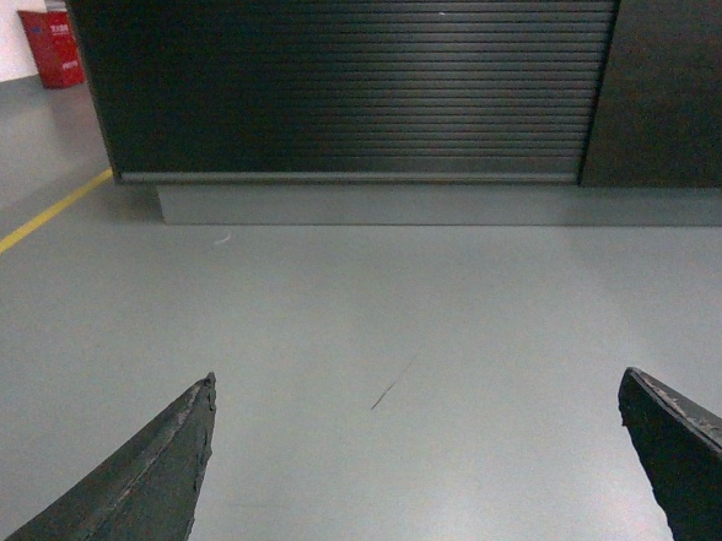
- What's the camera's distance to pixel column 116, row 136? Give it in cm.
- The depth of pixel column 116, row 136 is 138.5 cm.
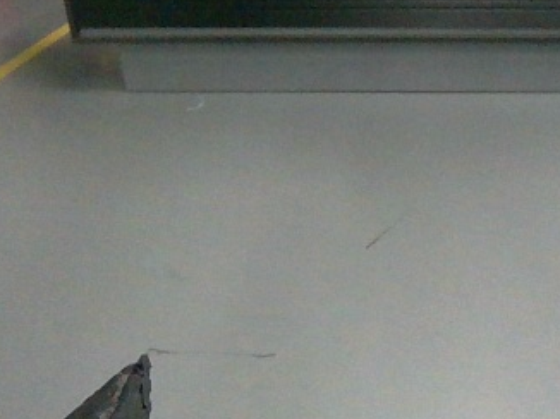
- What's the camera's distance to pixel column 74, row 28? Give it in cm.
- The depth of pixel column 74, row 28 is 180.5 cm.
